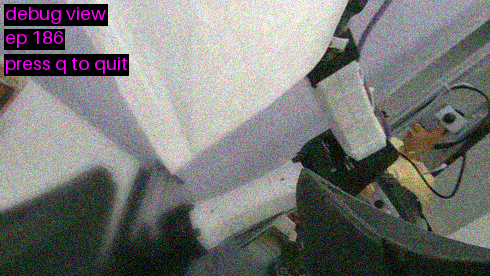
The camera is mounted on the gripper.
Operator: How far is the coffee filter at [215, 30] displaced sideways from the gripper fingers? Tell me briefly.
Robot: Something like 0.5 centimetres right.
